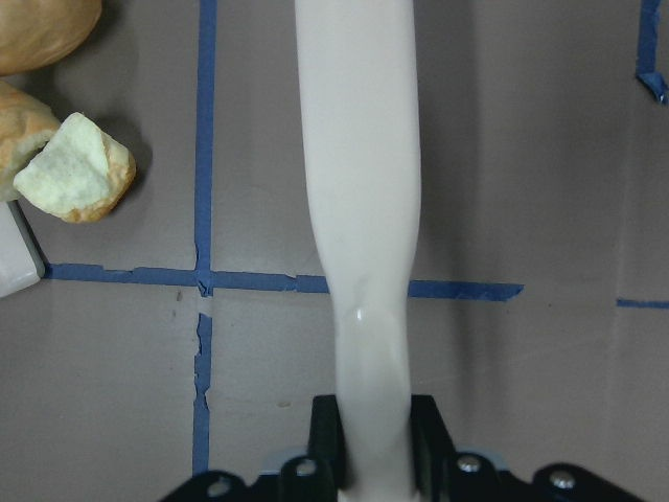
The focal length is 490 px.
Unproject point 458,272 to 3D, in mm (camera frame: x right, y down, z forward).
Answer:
(69, 12, 274)

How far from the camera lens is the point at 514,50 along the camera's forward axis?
0.858 ft

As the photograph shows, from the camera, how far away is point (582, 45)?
0.26 m

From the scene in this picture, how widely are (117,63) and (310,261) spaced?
16.0cm

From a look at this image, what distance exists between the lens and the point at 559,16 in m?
0.26

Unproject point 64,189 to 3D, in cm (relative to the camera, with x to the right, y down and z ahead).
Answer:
(-14.3, -3.2, 25.5)

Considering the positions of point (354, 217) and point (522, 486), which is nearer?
point (522, 486)

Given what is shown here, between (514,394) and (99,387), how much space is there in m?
0.25

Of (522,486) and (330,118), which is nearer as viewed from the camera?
(522,486)

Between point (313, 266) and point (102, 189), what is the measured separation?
12.1 centimetres

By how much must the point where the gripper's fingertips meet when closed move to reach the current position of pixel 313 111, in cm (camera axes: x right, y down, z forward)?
(-2.0, -10.4, 0.2)

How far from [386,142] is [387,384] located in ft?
0.25

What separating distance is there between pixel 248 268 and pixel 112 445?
14.0 cm

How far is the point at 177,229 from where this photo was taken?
285mm

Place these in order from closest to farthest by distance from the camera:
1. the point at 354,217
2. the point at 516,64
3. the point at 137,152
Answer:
the point at 354,217 → the point at 516,64 → the point at 137,152

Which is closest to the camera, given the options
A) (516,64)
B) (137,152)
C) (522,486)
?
(522,486)

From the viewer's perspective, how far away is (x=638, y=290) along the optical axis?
0.878 ft

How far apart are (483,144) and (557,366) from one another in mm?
131

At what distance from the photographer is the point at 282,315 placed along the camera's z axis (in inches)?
11.19

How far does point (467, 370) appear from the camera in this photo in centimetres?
27.8

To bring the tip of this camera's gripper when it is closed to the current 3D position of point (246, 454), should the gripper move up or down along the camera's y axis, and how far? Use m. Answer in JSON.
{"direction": "down", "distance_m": 0.064}

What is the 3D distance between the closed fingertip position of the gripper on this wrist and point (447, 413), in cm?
13.7

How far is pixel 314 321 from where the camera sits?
0.28 metres

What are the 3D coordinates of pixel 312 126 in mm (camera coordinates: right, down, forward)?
(-8, -42, 162)

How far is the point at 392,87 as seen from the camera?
0.524ft

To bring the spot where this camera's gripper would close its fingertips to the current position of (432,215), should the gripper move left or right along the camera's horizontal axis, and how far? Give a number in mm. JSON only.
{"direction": "right", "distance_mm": 42}

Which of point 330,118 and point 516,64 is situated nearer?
point 330,118
